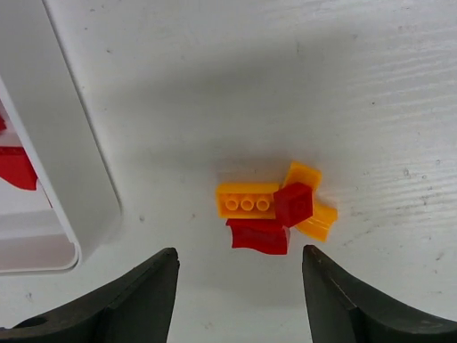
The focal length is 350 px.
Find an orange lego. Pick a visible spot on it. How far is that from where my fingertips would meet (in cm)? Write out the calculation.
Where the fingertips would meet: at (239, 254), depth ≈ 14.9 cm
Orange lego: at (239, 200), depth ≈ 17.9 cm
Ahead = object depth - fingertip depth = 17.9 - 14.9 = 3.0 cm
Right of the fingertips ≈ -0.1 cm
Down from the fingertips ≈ -2.3 cm
Distance = sqrt(ahead^2 + right^2 + down^2) = sqrt(3.0^2 + (-0.1)^2 + (-2.3)^2) = 3.8 cm
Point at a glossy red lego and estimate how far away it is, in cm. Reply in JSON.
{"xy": [265, 236], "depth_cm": 18.2}
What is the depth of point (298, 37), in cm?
14.7
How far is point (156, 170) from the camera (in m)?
0.189
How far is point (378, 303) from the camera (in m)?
0.085
